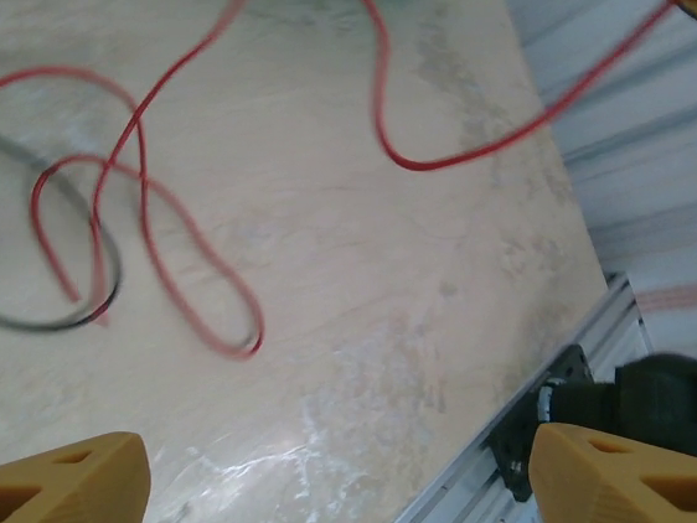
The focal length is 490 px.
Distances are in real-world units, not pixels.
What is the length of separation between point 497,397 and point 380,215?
20.7 centimetres

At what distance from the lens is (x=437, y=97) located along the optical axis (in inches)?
19.18

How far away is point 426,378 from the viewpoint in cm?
39.4

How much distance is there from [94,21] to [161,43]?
0.128 feet

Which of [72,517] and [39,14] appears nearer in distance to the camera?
[72,517]

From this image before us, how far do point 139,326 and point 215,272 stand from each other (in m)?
0.056

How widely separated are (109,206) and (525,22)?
64.8 cm

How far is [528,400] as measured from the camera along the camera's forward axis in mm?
472

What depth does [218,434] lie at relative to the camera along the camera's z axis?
273mm

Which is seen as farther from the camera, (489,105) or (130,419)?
(489,105)

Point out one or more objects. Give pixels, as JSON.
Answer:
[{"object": "red cable", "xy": [241, 343]}]

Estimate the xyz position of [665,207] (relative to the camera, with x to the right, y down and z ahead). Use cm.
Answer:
(41.6, -7.1, 64.6)

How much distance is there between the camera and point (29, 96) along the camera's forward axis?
0.245 m

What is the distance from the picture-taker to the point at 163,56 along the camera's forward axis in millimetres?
300

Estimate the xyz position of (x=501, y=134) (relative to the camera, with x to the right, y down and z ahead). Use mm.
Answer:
(174, -144, 557)

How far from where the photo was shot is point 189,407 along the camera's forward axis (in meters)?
0.266

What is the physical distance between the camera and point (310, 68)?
1.250 feet
